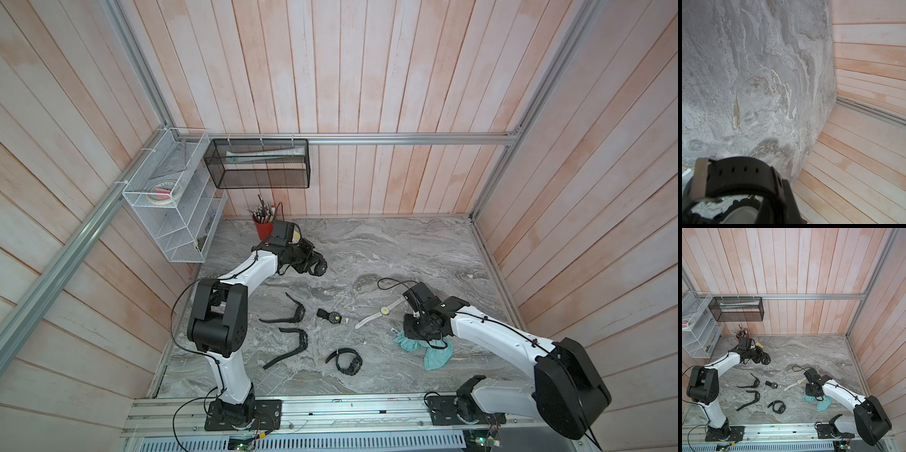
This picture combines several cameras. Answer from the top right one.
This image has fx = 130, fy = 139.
distance the black watch @ (738, 174) to the spot at (834, 139) = 0.729 meters.
camera range gap the spot at (834, 139) over the spot at (854, 87) = 0.128 meters.
closest to lens, the spot at (713, 82) or the black watch @ (738, 174) = The black watch @ (738, 174).
viewer distance to the spot at (685, 118) = 0.120 meters.
